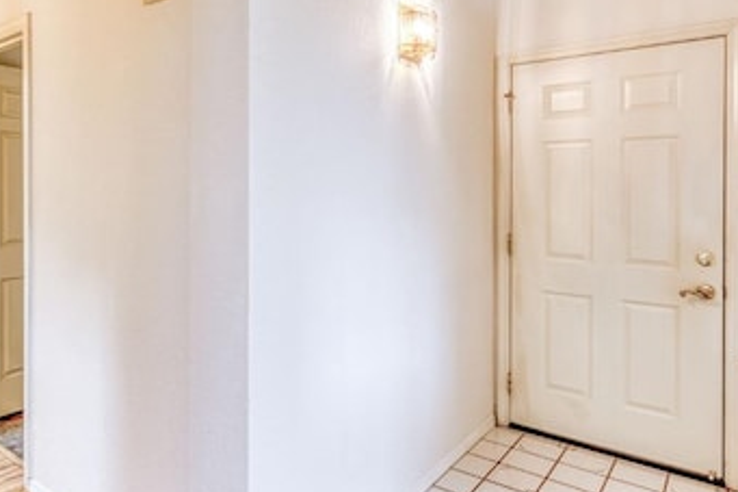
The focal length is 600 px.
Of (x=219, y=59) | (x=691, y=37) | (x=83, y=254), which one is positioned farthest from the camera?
(x=691, y=37)

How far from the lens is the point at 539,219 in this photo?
3419mm

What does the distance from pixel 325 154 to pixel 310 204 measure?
189mm

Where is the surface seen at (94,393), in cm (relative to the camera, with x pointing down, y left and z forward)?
(56, 104, 211)

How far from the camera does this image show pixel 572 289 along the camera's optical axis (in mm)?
3374

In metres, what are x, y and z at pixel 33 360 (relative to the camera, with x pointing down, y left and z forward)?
(0.50, 1.44, 2.35)

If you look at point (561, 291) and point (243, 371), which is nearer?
point (243, 371)

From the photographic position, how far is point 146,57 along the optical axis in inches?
72.7

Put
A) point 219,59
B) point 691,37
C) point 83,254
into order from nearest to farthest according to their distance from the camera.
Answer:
point 219,59 < point 83,254 < point 691,37

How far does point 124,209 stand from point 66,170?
0.42m

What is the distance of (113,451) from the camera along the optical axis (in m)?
2.06

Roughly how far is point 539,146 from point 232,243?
218 cm

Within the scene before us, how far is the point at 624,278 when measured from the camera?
10.7 feet

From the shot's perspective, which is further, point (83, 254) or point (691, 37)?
point (691, 37)

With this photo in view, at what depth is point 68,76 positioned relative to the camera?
211cm

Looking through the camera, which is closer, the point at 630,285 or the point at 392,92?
the point at 392,92

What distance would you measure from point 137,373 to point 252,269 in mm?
652

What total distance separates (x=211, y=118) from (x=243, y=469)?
40.5 inches

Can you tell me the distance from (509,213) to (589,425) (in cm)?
115

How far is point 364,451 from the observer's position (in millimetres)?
2311

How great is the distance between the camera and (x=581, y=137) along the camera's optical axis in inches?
129

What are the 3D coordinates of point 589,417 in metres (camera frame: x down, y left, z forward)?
(0.86, -1.07, 3.39)

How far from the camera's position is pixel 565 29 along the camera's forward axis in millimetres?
3265
